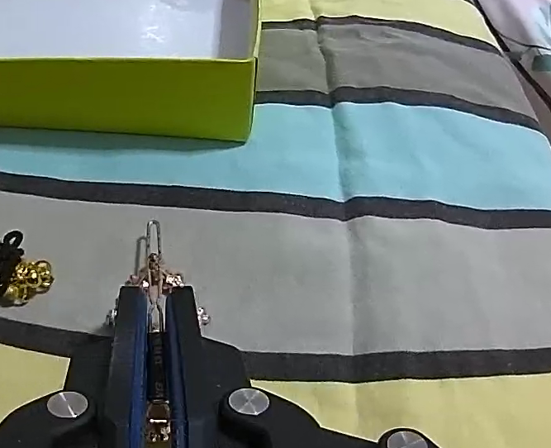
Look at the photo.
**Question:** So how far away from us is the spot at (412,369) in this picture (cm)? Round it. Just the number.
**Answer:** 13

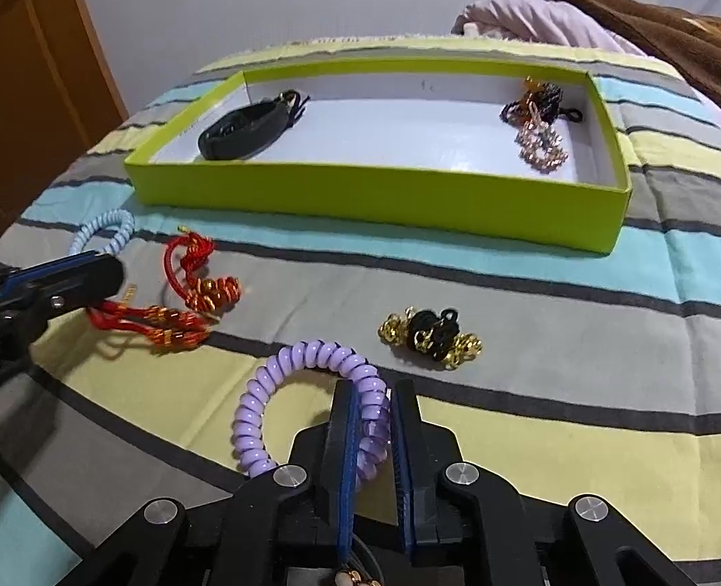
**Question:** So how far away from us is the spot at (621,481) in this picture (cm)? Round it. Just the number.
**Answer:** 10

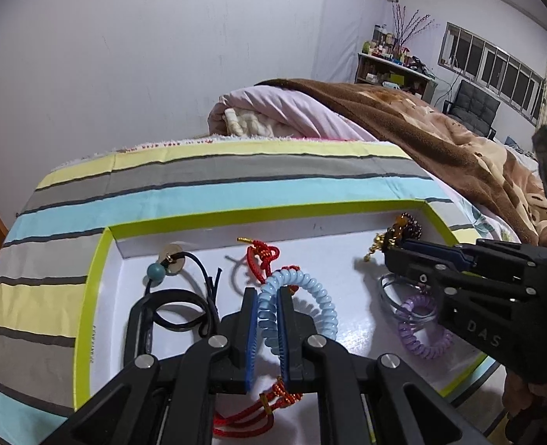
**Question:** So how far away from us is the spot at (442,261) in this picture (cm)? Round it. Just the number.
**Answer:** 12

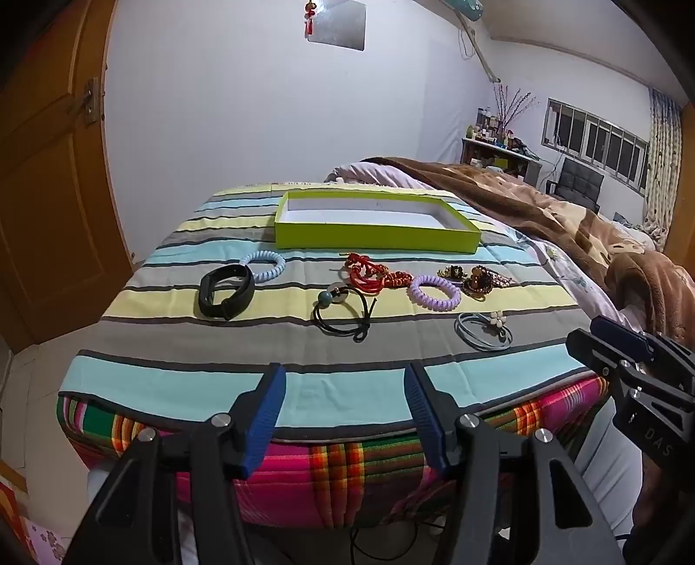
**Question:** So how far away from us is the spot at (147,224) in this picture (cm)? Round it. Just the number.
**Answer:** 105

